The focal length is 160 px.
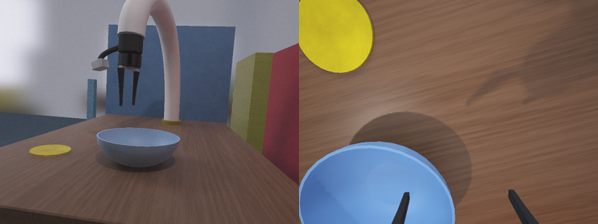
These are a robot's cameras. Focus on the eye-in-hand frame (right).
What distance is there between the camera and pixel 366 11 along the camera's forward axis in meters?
0.171

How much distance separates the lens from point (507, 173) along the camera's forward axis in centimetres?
22.9

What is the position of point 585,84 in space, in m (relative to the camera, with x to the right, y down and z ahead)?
(0.165, -0.033, 0.201)

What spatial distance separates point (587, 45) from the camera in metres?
0.190

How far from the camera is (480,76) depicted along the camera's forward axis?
0.194 meters

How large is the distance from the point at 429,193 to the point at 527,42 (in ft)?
0.750

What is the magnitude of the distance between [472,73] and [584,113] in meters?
0.152

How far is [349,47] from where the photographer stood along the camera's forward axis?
0.175 meters

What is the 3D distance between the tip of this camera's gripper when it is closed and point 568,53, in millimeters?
199

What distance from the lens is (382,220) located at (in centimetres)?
22.8

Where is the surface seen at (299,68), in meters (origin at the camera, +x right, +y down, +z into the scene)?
(-0.182, -0.052, 0.183)

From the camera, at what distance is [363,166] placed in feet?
0.696

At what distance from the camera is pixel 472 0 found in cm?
17.3

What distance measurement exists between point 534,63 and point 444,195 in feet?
0.634

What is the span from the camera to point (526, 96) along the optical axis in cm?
20.2

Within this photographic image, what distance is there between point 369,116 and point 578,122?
271 millimetres

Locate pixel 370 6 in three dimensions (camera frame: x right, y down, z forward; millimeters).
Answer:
(-86, -116, 170)

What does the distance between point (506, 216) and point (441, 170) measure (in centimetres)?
12.8

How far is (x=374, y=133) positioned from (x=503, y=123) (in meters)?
0.171
